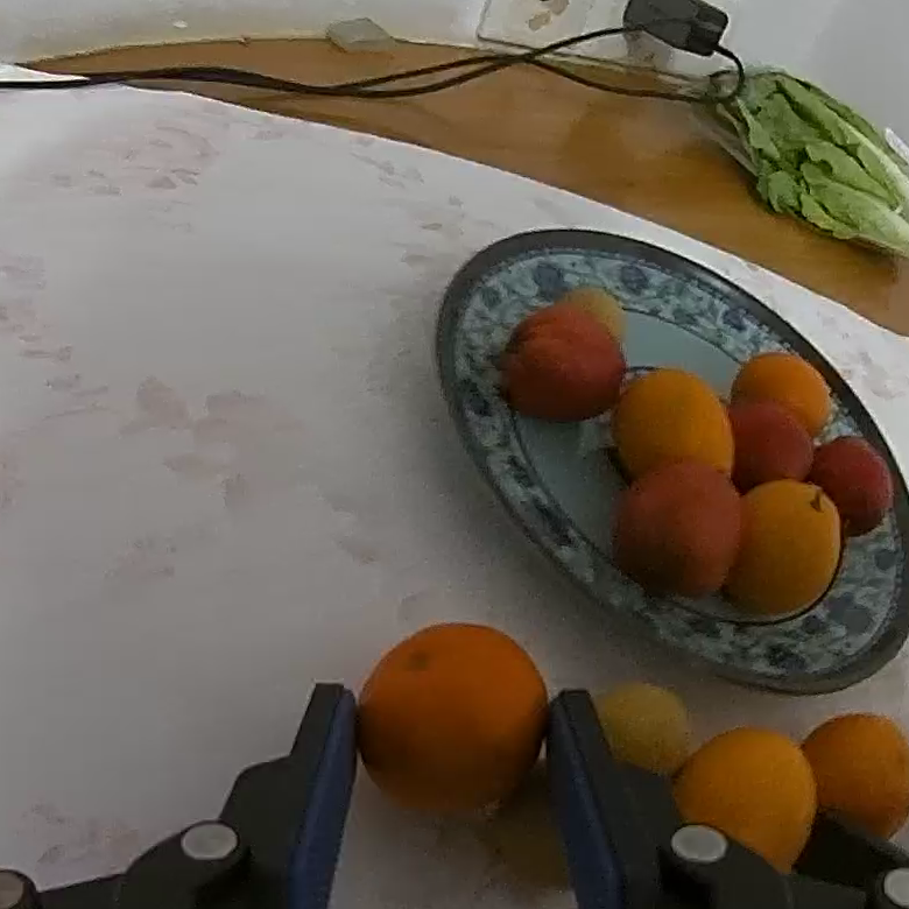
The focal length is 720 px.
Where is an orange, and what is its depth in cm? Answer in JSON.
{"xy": [451, 707], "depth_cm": 11.4}
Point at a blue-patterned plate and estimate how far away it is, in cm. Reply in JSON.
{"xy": [555, 477], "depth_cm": 18.6}
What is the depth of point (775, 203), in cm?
39.3
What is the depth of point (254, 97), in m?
0.286
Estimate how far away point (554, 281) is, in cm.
23.1
